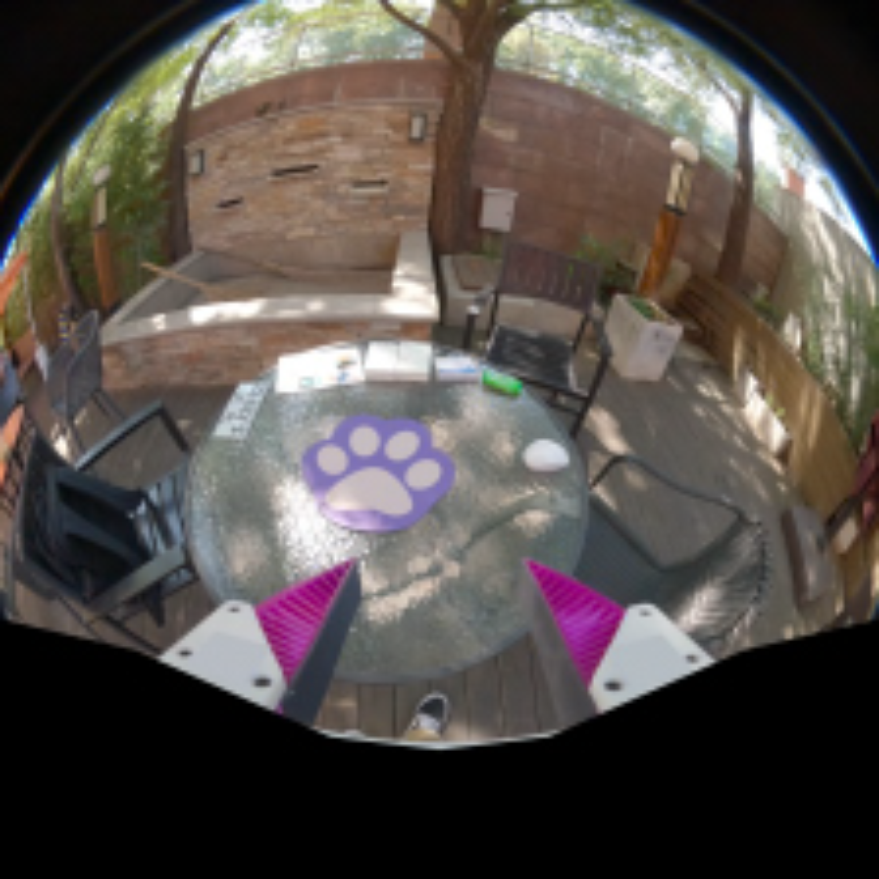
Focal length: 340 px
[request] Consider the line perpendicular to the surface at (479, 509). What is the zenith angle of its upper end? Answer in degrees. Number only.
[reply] 0
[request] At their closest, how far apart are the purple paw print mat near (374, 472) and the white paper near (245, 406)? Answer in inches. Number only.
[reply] 6
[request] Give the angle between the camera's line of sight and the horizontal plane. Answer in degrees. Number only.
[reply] 46
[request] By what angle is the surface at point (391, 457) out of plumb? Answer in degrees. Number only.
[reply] 87
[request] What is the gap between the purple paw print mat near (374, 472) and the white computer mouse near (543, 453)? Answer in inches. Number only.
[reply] 5
